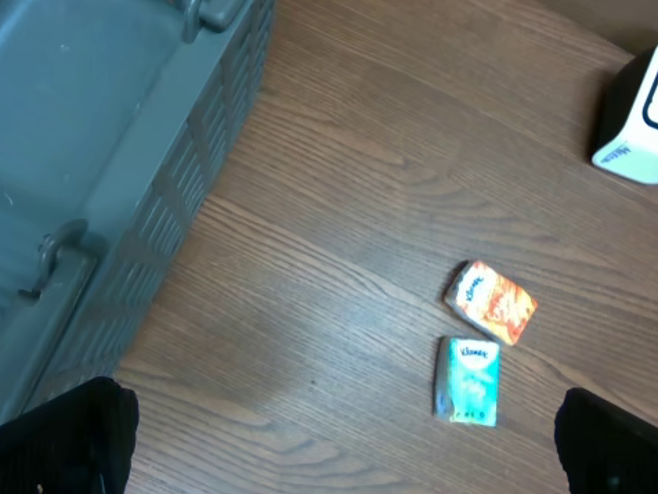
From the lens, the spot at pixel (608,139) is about 18 inches away.
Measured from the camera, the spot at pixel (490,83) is 19 inches away.
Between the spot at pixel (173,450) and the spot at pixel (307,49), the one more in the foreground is the spot at pixel (173,450).
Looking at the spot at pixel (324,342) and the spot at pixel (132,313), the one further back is the spot at pixel (324,342).
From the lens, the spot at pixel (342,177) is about 18 inches away.
